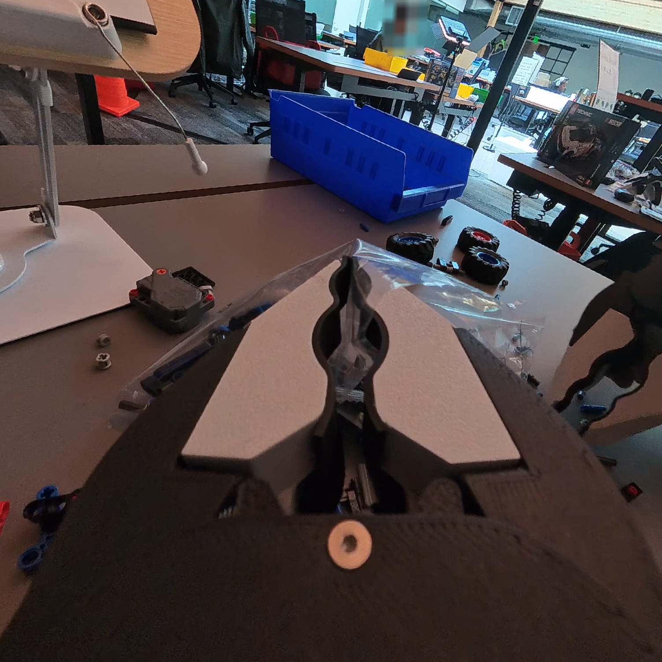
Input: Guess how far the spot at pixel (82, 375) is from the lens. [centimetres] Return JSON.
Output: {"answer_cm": 23.1}
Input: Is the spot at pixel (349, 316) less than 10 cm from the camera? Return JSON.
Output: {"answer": false}
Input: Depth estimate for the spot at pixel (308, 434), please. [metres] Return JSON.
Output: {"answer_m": 0.071}
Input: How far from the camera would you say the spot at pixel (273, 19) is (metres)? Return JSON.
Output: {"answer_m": 2.449}
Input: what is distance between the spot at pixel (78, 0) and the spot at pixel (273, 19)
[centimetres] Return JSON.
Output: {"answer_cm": 313.0}
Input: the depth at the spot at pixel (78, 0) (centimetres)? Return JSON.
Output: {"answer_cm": 18.3}
